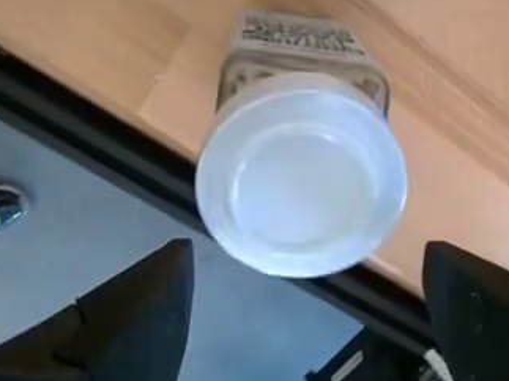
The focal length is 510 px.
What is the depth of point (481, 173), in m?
0.225
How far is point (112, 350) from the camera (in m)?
0.064
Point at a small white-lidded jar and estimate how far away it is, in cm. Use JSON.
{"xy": [300, 196], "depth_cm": 10.8}
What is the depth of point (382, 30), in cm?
19.7
